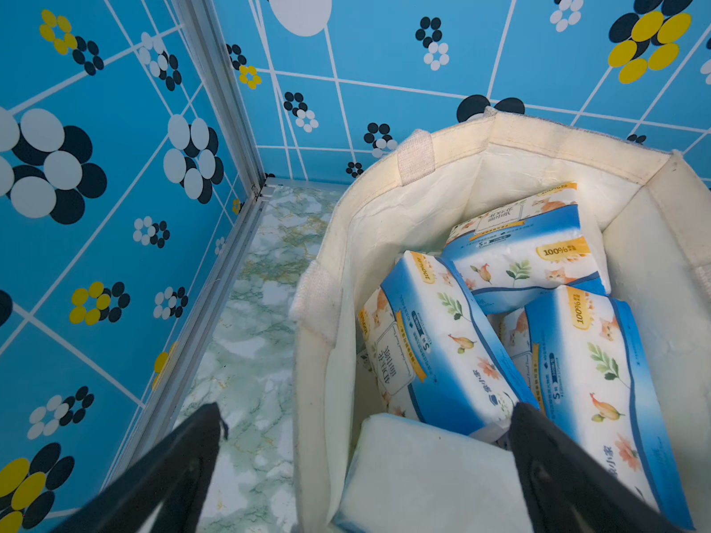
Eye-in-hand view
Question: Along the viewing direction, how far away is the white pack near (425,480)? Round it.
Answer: approx. 0.16 m

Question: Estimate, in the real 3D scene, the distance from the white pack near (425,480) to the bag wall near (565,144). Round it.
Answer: approx. 0.27 m

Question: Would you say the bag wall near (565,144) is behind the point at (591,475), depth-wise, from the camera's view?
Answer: yes

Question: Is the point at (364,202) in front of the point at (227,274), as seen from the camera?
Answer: yes

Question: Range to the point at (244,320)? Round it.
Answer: approx. 0.46 m

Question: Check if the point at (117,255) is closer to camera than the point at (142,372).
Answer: yes

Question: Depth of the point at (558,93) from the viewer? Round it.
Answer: approx. 0.46 m

